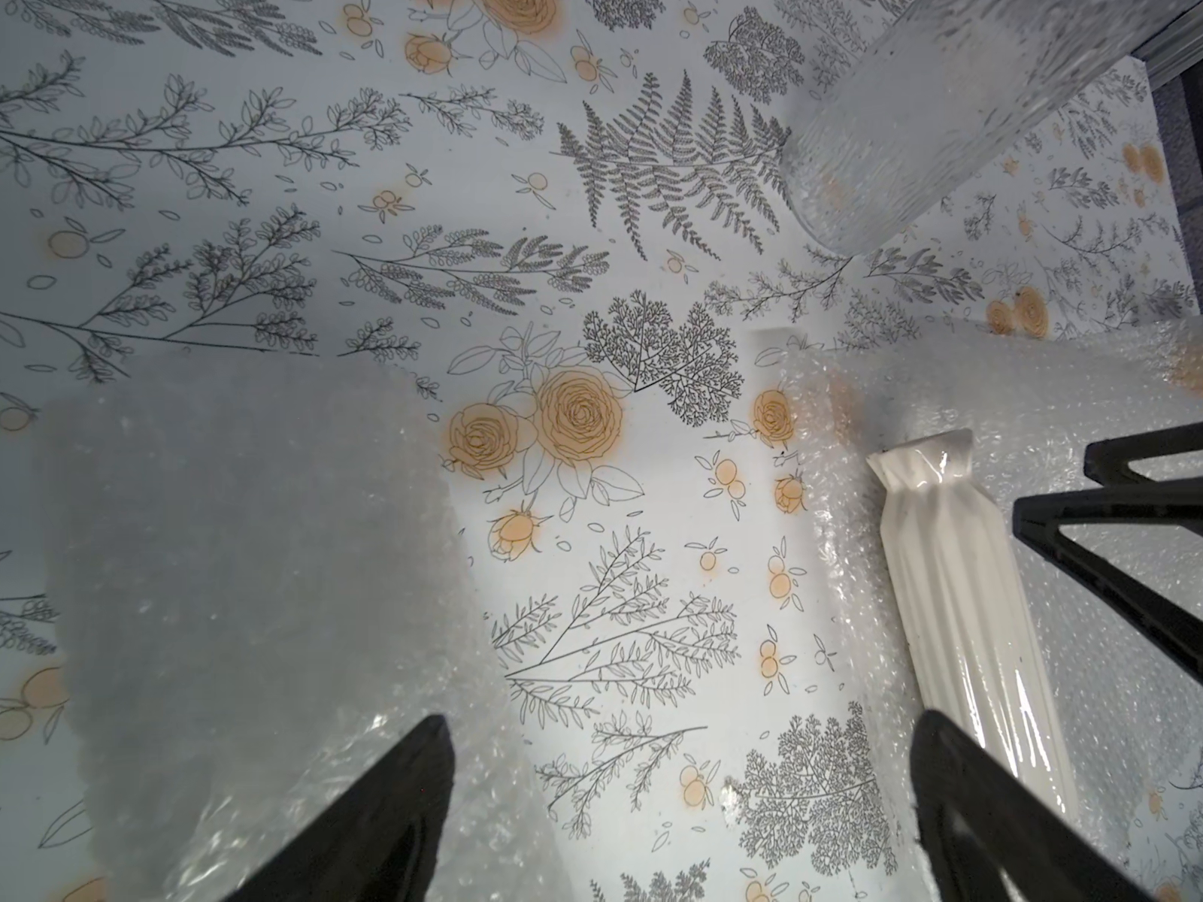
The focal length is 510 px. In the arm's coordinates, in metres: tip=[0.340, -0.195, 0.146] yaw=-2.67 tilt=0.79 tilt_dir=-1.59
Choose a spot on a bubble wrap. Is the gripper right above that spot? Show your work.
Bubble wrap: pixel (259, 590)
Where the gripper would land: (542, 644)
Offset right in the picture ≈ -0.079 m
Offset up in the picture ≈ 0.024 m
Picture right, in the arm's axes = (cos(yaw), sin(yaw)) = (cos(-2.67), sin(-2.67)) = (-0.891, -0.454)
Picture up, in the arm's axes = (-sin(yaw), cos(yaw)) = (0.454, -0.891)
Move = offset right × picture right + offset up × picture up = -0.079 × (-0.891, -0.454) + 0.024 × (0.454, -0.891) = (0.081, 0.014) m
New position = tip + move = (0.340, -0.195) + (0.081, 0.014) = (0.421, -0.181) m
Length of the move = √(0.081² + 0.014²) = 0.082 m
Lined up (within 0.02 m)? 0.082 ≥ 0.02, so no
